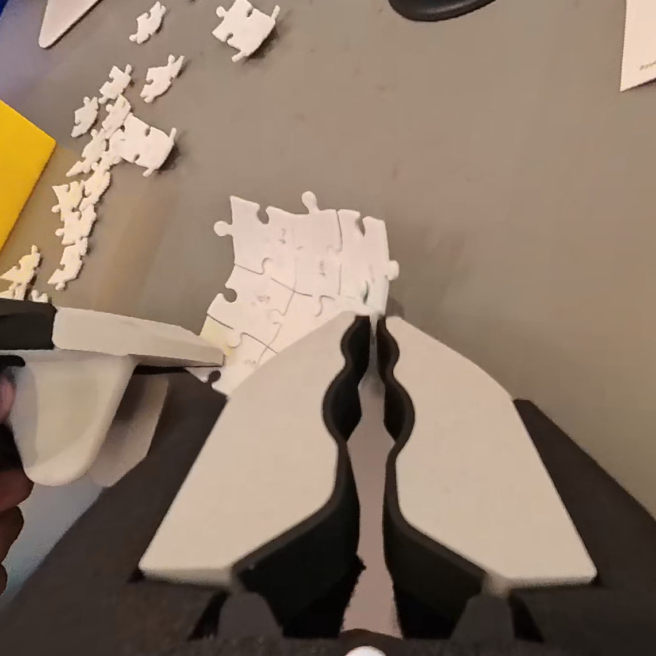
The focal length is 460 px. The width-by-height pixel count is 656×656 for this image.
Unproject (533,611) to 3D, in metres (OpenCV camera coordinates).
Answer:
(0.026, 0.036, 0.054)

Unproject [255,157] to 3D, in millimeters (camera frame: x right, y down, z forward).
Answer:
(-35, -87, 252)

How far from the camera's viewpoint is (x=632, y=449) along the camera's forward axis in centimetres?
11.2

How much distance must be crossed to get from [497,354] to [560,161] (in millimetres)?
69

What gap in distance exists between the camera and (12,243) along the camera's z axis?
40.0 centimetres

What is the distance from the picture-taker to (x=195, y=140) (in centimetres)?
29.3

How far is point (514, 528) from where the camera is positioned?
0.213 ft

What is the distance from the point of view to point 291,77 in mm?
258

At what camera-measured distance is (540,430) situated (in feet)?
0.271

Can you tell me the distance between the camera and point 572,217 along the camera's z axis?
0.144 m

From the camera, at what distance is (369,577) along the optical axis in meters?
0.141

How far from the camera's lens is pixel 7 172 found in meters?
0.394

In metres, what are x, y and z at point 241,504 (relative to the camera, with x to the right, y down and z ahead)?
(-0.013, 0.028, 0.072)
